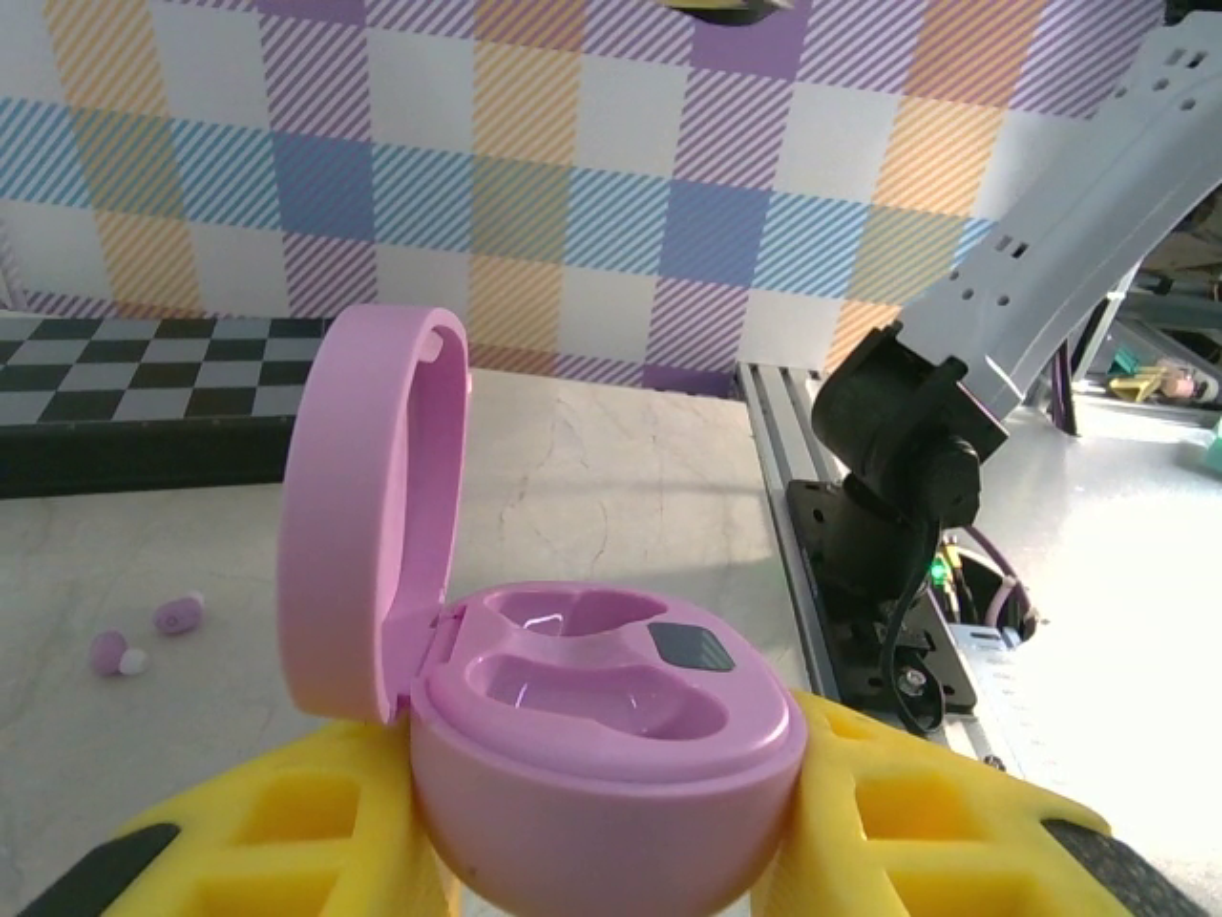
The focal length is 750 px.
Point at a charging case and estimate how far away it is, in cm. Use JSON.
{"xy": [608, 744], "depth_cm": 6.0}
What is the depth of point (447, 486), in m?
0.106
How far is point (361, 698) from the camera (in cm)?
7.0
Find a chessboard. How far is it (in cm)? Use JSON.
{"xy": [111, 402], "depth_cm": 47.0}
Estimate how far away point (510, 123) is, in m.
0.633
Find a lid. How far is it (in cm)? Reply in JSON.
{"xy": [375, 453], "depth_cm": 6.4}
